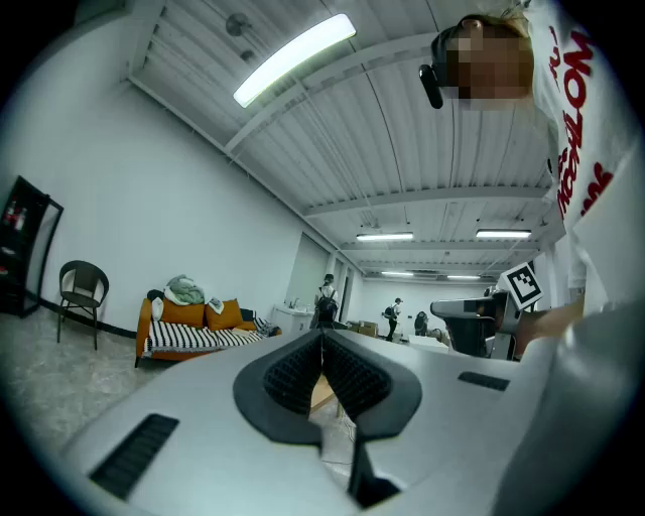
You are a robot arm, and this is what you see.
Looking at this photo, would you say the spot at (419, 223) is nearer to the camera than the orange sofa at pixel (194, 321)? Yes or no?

No.

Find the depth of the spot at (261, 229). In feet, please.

9 feet.

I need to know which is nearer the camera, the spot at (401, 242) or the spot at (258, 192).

The spot at (258, 192).

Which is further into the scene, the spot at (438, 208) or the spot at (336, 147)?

The spot at (438, 208).

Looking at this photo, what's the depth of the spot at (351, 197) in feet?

9 feet.

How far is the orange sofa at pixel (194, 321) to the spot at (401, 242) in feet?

16 feet.

